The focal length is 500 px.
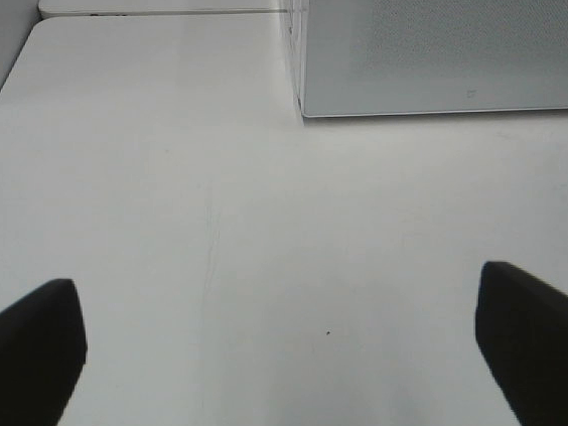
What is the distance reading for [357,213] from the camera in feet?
1.525

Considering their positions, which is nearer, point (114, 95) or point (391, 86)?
point (391, 86)

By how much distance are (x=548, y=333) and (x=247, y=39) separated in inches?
23.67

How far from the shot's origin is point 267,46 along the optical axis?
2.052 feet

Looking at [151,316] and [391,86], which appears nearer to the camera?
[151,316]

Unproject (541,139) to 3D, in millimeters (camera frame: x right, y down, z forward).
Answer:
(269, -77, 520)

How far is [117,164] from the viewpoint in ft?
1.650

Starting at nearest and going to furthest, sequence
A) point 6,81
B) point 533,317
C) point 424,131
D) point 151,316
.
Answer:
point 533,317, point 151,316, point 424,131, point 6,81

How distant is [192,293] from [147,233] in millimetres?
77

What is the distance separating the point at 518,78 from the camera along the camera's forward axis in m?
0.501

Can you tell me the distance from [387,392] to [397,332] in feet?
0.152

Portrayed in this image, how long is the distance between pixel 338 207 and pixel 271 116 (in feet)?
0.473

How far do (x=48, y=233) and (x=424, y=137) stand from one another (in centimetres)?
38.0

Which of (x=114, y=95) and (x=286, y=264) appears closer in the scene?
(x=286, y=264)

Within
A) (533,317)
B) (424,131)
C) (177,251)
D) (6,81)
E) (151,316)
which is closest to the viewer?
(533,317)

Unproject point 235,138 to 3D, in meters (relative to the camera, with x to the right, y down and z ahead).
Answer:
(-0.052, -0.079, 0.525)

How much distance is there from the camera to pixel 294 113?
0.549 metres

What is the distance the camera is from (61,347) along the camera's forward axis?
0.111m

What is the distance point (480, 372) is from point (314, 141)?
0.265 metres

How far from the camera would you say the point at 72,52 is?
24.37 inches

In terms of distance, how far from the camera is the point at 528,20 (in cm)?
45.0

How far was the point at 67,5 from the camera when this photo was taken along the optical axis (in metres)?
0.678

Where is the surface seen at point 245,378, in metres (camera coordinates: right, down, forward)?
(-0.028, 0.121, 0.374)
